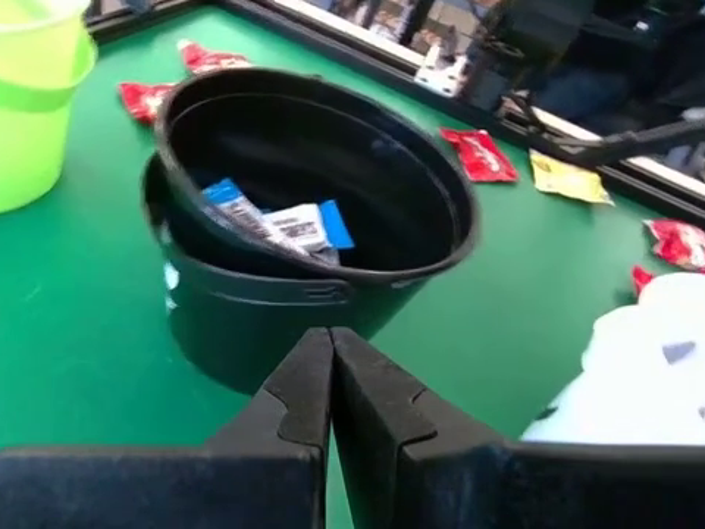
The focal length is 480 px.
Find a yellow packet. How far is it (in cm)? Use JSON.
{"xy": [566, 181], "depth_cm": 52.4}
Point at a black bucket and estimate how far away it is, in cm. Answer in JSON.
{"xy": [272, 130], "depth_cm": 26.6}
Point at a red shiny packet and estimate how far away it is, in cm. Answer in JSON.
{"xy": [686, 247], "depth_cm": 47.8}
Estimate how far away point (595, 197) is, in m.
0.514
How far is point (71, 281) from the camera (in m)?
0.264
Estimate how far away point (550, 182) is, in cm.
51.4
